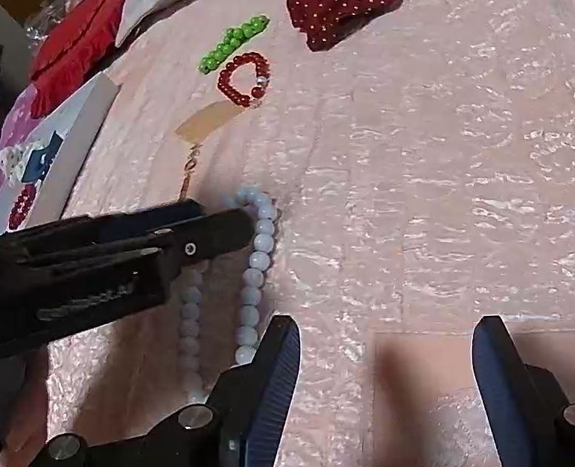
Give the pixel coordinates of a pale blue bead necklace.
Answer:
[254,265]

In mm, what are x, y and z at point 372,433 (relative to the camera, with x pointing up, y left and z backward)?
(-69, -27, -146)

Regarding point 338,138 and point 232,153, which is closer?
point 338,138

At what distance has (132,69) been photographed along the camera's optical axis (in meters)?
0.538

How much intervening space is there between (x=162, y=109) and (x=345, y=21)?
19.1cm

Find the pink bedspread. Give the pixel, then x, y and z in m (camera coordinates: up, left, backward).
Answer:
(522, 167), at (0.025, -0.091, -0.161)

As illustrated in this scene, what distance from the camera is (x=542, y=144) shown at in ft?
0.526

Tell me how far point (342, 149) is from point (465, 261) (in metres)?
0.096

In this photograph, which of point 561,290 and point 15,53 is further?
point 15,53

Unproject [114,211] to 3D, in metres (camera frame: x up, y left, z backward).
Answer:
(0.016, 0.139, -0.349)

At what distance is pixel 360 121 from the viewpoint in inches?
9.07

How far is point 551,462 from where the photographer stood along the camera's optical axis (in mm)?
61

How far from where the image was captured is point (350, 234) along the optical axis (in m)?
0.196

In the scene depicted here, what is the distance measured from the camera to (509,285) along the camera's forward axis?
0.143 m

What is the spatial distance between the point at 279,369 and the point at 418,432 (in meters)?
0.067

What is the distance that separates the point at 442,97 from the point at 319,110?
0.077 m

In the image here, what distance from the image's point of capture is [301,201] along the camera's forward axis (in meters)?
0.225

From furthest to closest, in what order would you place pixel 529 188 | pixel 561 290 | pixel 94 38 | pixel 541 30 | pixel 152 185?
pixel 94 38
pixel 152 185
pixel 541 30
pixel 529 188
pixel 561 290

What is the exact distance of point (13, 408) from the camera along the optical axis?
15.7 centimetres
